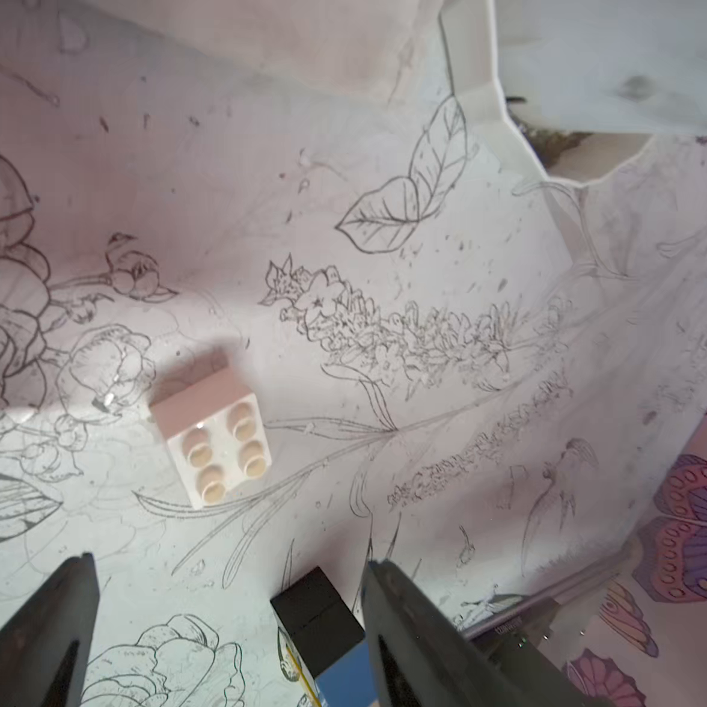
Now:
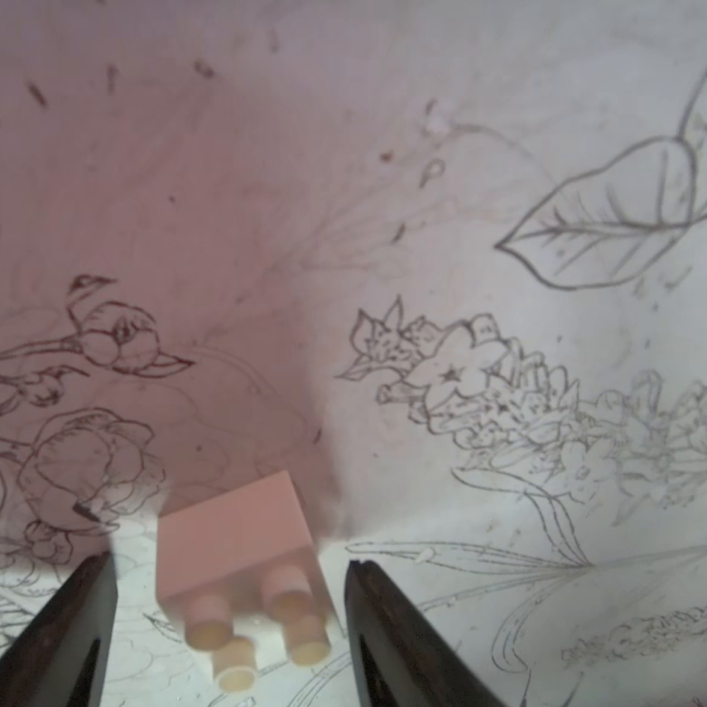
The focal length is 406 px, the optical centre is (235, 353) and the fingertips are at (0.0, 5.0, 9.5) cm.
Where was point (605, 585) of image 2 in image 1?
[406, 444]
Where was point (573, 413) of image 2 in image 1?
[378, 327]
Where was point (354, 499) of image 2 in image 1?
[268, 388]
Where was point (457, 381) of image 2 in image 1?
[321, 306]
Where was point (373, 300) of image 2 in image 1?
[277, 256]
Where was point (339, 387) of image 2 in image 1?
[259, 310]
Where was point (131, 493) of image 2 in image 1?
[133, 388]
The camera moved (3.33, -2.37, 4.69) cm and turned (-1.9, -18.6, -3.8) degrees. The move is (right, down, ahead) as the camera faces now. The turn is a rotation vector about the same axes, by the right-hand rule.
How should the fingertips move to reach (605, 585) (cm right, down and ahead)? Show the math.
Match in image 1: (406, 444)
Lens distortion: small
Corrected for the turn = (406, 444) rotated by (1.9, 18.6, 3.8) degrees = (583, 467)
Disparity in y = 467 - 585 = -118 px
Pixels from centre = 467 - 353 = 114 px
Depth = (focal length * move down - pixels from centre * move ahead) / disparity = (406 * (-2.37) - 114 * 4.69) / (-118) = (-962.22 - 534.66) / (-118) = -1496.88 / (-118) = 12.7 cm
Right of the camera ~ 11.7 cm
Down from the camera ~ 6.8 cm
Offset = (right, down, depth) - fingertips = (11.7, 6.8, 12.7) - (0.0, 5.0, 9.5) = (11.7, 1.8, 3.2) cm
Would the fingertips close on that exact spot? no
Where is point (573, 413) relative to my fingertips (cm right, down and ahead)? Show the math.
Match in image 1: (378, 327)
Lens distortion: small
Corrected for the turn = (378, 327) rotated by (1.9, 18.6, 3.8) degrees = (555, 323)
Disparity in y = 323 - 413 = -90 px
Pixels from centre = 323 - 353 = -30 px
Depth = (focal length * move down - pixels from centre * move ahead) / disparity = (406 * (-2.37) - (-30) * 4.69) / (-90) = (-962.22 - (-140.7)) / (-90) = -821.52 / (-90) = 9.1 cm
Right of the camera = (x - centre x) * depth / focal length = (573 - 235) * 9.1 / 406 = 7.6 cm
Down from the camera = (y - centre y) * depth / focal length = (413 - 353) * 9.1 / 406 = 1.3 cm
Offset = (right, down, depth) - fingertips = (7.6, 1.3, 9.1) - (0.0, 5.0, 9.5) = (7.6, -3.7, -0.4) cm
Would the fingertips close on that exact spot? no
